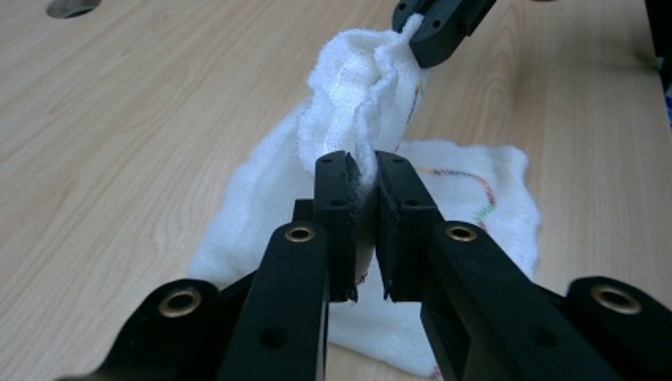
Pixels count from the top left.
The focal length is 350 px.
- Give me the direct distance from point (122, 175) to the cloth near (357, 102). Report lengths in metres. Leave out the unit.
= 0.176
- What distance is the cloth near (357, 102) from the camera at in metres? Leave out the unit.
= 0.116
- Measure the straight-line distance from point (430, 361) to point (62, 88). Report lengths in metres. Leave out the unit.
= 0.317
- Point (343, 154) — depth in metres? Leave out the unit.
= 0.101
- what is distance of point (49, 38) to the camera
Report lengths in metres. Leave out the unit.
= 0.299
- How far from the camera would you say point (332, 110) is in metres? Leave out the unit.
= 0.112
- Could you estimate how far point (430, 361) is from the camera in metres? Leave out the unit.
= 0.157
